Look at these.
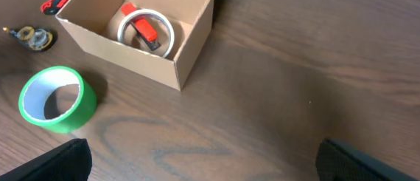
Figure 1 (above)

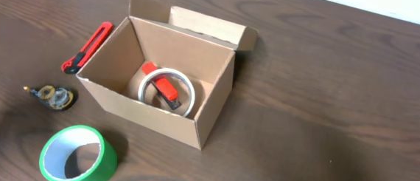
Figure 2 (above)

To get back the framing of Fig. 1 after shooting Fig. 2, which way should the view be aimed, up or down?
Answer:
down
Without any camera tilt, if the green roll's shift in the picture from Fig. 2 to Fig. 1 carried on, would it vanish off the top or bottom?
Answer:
top
